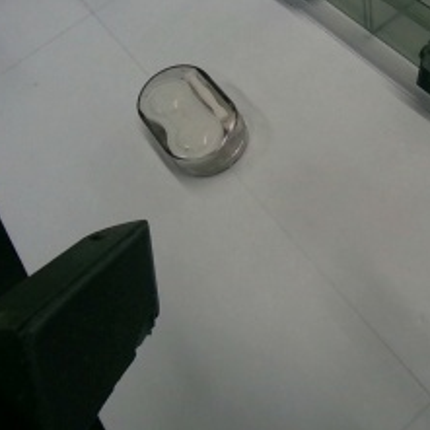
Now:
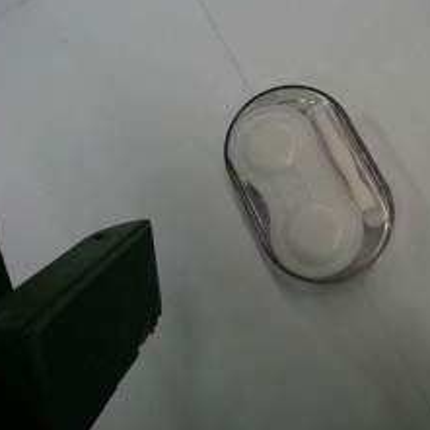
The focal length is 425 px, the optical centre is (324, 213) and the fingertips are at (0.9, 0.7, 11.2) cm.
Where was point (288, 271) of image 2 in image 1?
[180, 158]
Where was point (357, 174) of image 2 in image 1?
[216, 103]
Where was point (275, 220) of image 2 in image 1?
[170, 135]
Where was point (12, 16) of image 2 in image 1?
[1, 79]
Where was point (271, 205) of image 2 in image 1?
[167, 129]
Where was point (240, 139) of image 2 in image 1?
[146, 99]
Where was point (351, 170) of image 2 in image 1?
[213, 102]
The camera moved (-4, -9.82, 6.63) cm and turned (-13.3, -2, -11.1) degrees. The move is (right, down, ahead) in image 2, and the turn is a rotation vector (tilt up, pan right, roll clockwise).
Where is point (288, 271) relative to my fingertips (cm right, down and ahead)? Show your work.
Same point in image 1: (180, 158)
Lens distortion: small
Corrected for the turn = (180, 158) rotated by (13.3, 2, 11.1) degrees = (211, 27)
Disparity in y = 27 − 271 = -244 px
Pixels from centre = 27 − 213 = -186 px
Depth = (focal length × move down − pixels from centre × move ahead) ÷ disparity = (425 × (-9.82) − (-186) × 6.63) ÷ (-244) = (-4173.5 − (-1233.18)) ÷ (-244) = -2940.32 ÷ (-244) = 12.1 cm
Right of the camera = (x − centre x) × depth ÷ focal length = (288 − 324) × 12.1 ÷ 425 = -1.0 cm
Down from the camera = (y − centre y) × depth ÷ focal length = (271 − 213) × 12.1 ÷ 425 = 1.7 cm
From the fingertips = (right, down, depth) − fingertips = (-1.0, 1.7, 12.1) − (0.9, 0.7, 11.2) = (-1.9, 1.0, 0.9) cm
Between the fingers? maybe
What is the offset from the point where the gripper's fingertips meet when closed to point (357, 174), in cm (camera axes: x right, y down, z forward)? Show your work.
Same point in image 1: (216, 103)
Lens distortion: small
Corrected for the turn = (216, 103) rotated by (13.3, 2, 11.1) degrees = (257, -29)
Disparity in y = -29 − 174 = -203 px
Pixels from centre = -29 − 213 = -242 px
Depth = (focal length × move down − pixels from centre × move ahead) ÷ disparity = (425 × (-9.82) − (-242) × 6.63) ÷ (-203) = (-4173.5 − (-1604.46)) ÷ (-203) = -2569.04 ÷ (-203) = 12.7 cm
Right of the camera = (x − centre x) × depth ÷ focal length = (357 − 324) × 12.7 ÷ 425 = 1.0 cm
Down from the camera = (y − centre y) × depth ÷ focal length = (174 − 213) × 12.7 ÷ 425 = -1.2 cm
From the fingertips = (right, down, depth) − fingertips = (1.0, -1.2, 12.7) − (0.9, 0.7, 11.2) = (0.1, -1.9, 1.5) cm
Between the fingers? no
